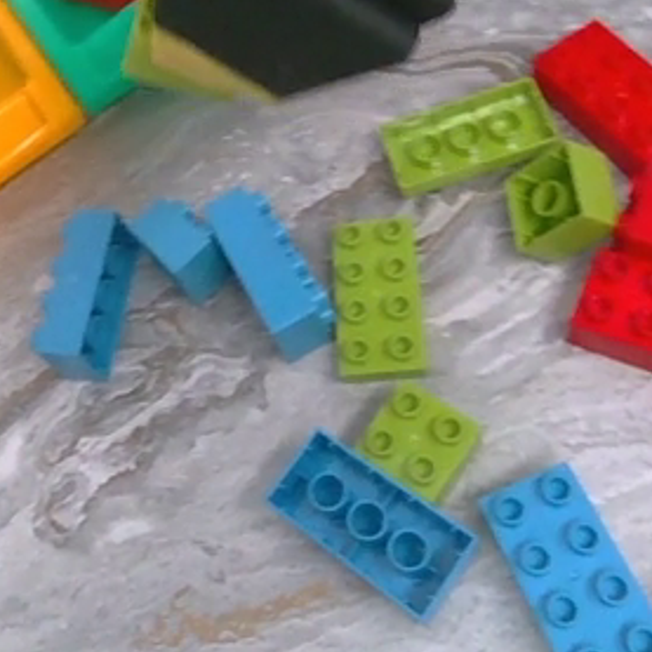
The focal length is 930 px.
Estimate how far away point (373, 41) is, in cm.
18.7
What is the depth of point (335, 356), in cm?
35.4
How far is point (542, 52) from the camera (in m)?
0.370
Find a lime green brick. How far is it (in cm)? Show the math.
Location: (375, 267)
Edge pixels: (335, 301), (419, 297)
Size in pixels = √((419 − 335)² + (301 − 297)²) = 84 px
Actual size ≈ 3.2 cm
Distance = focal length × actual size / size in pixels = 930 × 3.2 / 84 = 35.4 cm
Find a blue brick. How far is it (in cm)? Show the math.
Location: (606, 636)
Edge pixels: (530, 605), (623, 560)
Size in pixels = √((623 − 530)² + (605 − 560)²) = 103 px
Actual size ≈ 3.1 cm
Distance = focal length × actual size / size in pixels = 930 × 3.1 / 103 = 28.0 cm
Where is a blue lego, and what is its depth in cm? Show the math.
Location: (285, 295)
Edge pixels: (228, 194), (317, 346)
Size in pixels = √((317 − 228)² + (346 − 194)²) = 176 px
Actual size ≈ 6.8 cm
Distance = focal length × actual size / size in pixels = 930 × 6.8 / 176 = 35.9 cm
